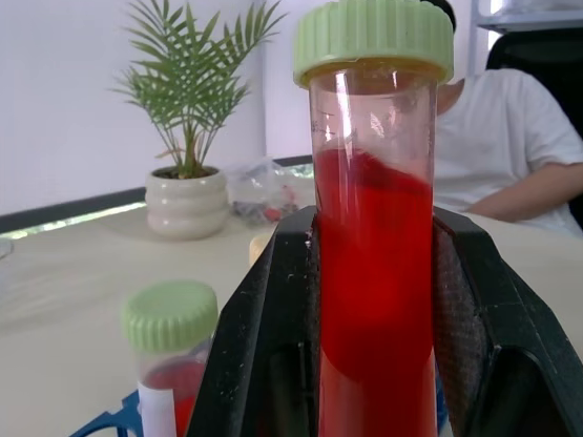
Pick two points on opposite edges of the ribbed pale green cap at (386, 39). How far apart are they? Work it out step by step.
Actual span ≈ 3.0 cm
Edges: (295, 42), (452, 37)
Span in the image = √((452 − 295)² + (42 − 37)²) = 157 px
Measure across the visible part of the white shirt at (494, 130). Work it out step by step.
Actual span ≈ 25.0 cm
Edges: (474, 78), (515, 181)
Span in the image = √((515 − 474)² + (181 − 78)²) = 111 px
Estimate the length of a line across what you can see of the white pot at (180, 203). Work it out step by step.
Actual span ≈ 9.7 cm
Edges: (147, 203), (228, 203)
Span in the image = 228 − 147 = 81 px
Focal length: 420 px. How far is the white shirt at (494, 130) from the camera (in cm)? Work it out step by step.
Depth = focal length × actual span / span in the image = 420 × 25.0 / 111 = 94.6 cm
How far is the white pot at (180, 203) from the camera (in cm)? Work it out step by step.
Depth = focal length × actual span / span in the image = 420 × 9.7 / 81 = 50.3 cm
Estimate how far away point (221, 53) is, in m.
0.487
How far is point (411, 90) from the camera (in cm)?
7.8
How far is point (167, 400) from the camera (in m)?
0.154
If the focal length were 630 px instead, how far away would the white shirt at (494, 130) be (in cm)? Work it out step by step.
Depth = focal length × actual span / span in the image = 630 × 25.0 / 111 = 141.9 cm
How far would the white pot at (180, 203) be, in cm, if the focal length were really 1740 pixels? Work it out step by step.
Depth = focal length × actual span / span in the image = 1740 × 9.7 / 81 = 208.4 cm
